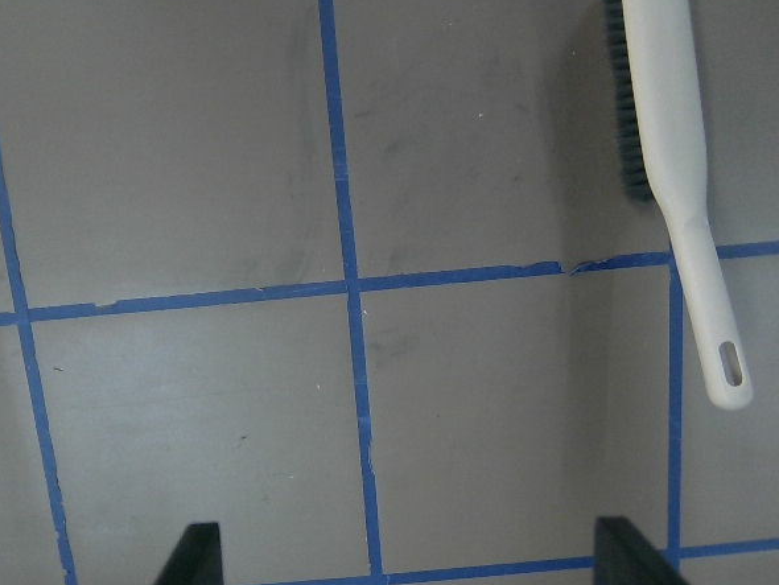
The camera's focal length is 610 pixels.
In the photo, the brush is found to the right of the gripper.
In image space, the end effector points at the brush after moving up.
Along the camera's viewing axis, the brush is 37 centimetres out.
